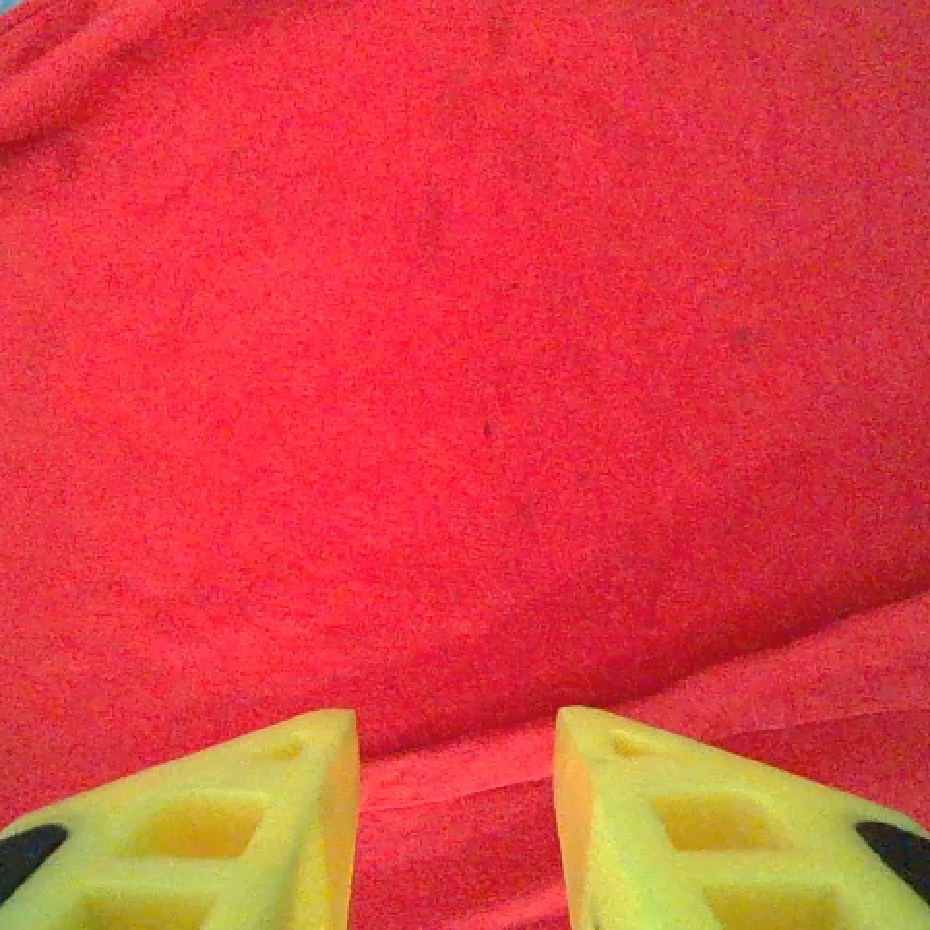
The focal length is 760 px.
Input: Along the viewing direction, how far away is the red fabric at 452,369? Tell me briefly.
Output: 19 centimetres, roughly.
